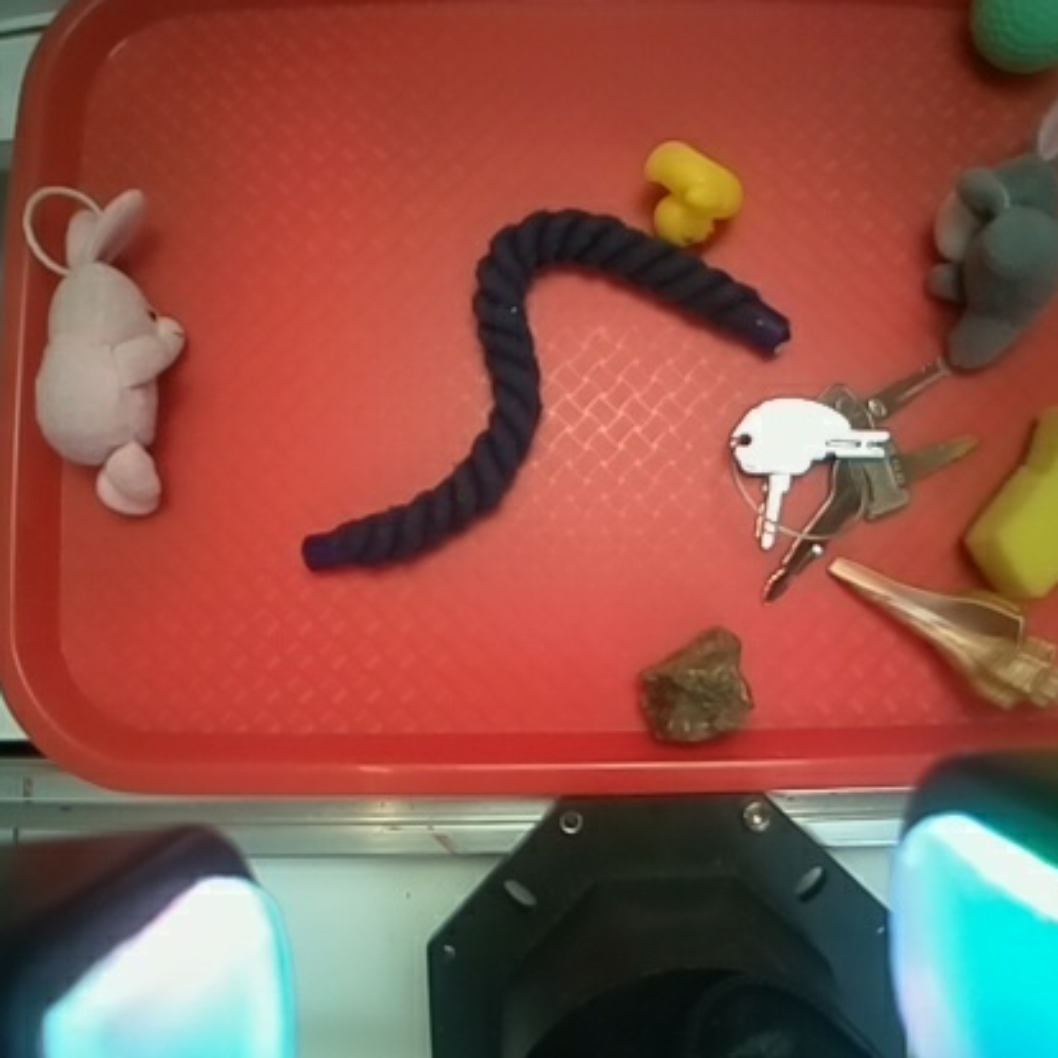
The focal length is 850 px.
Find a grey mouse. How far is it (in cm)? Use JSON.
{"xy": [1003, 249], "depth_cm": 25.1}
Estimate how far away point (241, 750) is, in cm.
27.0
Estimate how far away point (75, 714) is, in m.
0.270
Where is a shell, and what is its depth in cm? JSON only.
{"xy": [959, 629], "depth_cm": 27.5}
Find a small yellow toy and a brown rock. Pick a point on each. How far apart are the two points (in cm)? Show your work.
Small yellow toy: at (693, 190), depth ≈ 27.2 cm
Brown rock: at (693, 688), depth ≈ 26.8 cm
Difference in the image plane ≈ 16.2 cm
Depth difference = 27.2 - 26.8 = 0.4 cm
Total distance = √(difference in the image plane² + depth difference²) = √(16.2² + 0.4²) = 16.2 cm
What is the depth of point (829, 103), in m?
0.294
